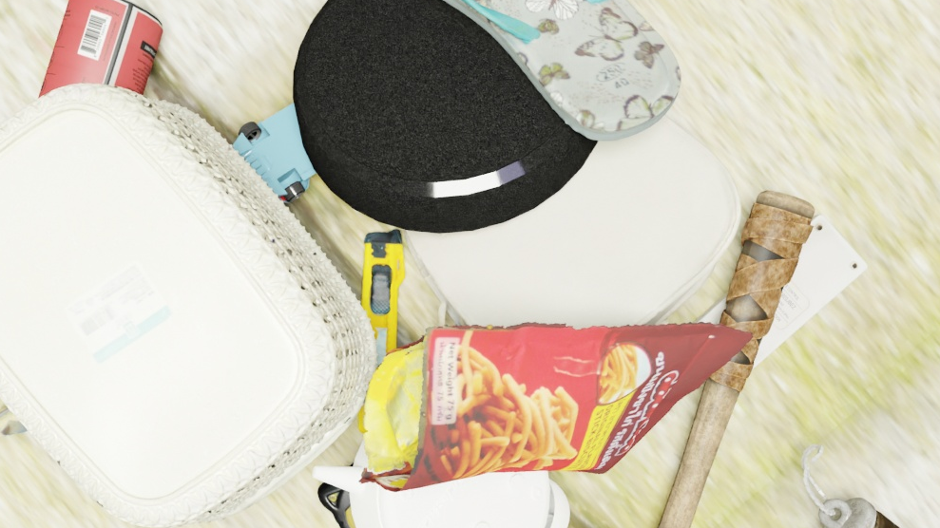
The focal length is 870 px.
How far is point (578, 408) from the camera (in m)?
0.469
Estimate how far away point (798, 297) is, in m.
0.603
